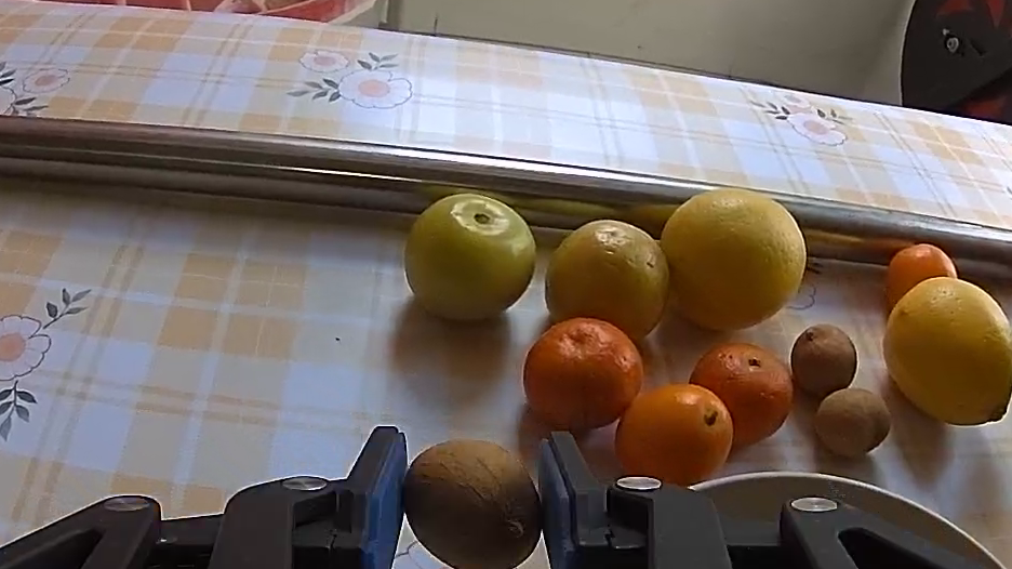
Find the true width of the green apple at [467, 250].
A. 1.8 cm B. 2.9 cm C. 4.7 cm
C. 4.7 cm
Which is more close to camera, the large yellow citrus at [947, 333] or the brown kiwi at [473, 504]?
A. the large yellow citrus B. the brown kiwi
B. the brown kiwi
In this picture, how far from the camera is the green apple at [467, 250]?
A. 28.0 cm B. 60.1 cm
A. 28.0 cm
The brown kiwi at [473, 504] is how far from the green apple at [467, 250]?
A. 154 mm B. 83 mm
A. 154 mm
